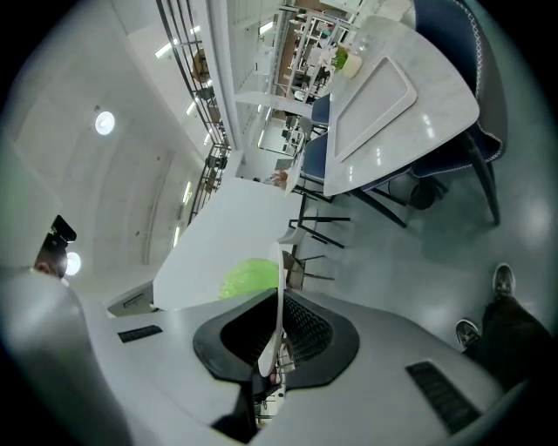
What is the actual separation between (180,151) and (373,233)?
6272mm

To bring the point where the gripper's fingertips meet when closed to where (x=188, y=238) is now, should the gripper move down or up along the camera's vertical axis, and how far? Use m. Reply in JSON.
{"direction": "down", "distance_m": 0.252}

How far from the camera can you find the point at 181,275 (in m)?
2.70

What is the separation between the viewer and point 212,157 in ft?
15.74

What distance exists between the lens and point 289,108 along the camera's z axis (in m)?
2.46

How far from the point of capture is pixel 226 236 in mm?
2865

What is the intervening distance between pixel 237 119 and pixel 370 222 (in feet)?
14.02

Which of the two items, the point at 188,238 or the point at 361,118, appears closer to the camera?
the point at 361,118

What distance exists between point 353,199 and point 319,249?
944mm

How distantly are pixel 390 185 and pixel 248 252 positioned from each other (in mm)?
2672

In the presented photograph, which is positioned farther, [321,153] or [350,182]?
[321,153]

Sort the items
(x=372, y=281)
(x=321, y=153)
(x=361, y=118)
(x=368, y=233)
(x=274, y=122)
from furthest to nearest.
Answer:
(x=274, y=122)
(x=368, y=233)
(x=372, y=281)
(x=321, y=153)
(x=361, y=118)

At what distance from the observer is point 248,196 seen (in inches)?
120.15

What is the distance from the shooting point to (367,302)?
953mm

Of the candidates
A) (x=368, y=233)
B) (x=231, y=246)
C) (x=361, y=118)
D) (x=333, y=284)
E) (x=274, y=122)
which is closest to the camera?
(x=361, y=118)

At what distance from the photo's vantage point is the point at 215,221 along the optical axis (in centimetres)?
293.8

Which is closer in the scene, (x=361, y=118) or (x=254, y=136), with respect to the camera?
(x=361, y=118)

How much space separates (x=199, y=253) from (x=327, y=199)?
2.99 metres

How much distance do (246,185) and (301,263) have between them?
2.32 m

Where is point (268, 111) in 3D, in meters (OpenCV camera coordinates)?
(-0.414, -4.224, 3.939)

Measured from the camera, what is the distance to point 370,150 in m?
0.34

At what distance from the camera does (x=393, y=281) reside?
0.77 meters

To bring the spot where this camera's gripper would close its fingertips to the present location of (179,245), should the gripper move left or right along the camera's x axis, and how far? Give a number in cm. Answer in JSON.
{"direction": "left", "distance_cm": 256.8}

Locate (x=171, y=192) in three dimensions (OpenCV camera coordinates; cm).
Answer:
(-408.5, -127.7, 401.7)

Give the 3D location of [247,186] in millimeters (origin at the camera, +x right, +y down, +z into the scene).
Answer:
(-815, -969, 3114)

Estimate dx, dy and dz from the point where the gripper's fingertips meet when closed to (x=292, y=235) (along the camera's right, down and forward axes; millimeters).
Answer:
(149, 58, 1394)

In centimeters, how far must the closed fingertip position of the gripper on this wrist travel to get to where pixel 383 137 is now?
47.9
